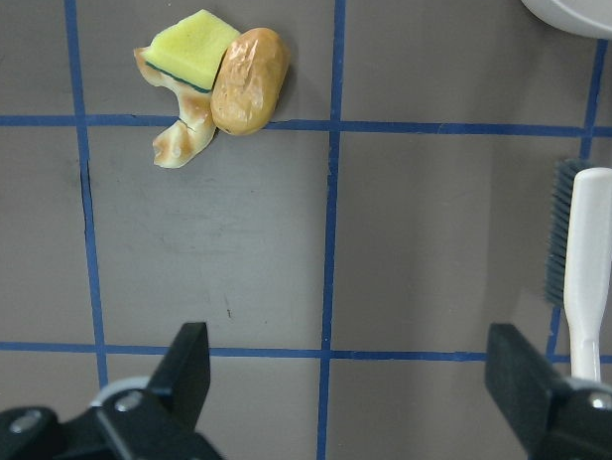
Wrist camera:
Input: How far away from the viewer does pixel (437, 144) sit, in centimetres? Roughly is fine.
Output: Approx. 43 cm
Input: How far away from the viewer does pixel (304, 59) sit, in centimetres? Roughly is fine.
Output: Approx. 42 cm
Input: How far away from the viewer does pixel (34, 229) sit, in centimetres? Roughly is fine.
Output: Approx. 45 cm
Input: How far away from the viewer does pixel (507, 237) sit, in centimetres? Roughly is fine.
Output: Approx. 45 cm
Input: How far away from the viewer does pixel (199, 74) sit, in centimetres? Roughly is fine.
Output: Approx. 38 cm
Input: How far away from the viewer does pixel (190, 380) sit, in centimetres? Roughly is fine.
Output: Approx. 12 cm
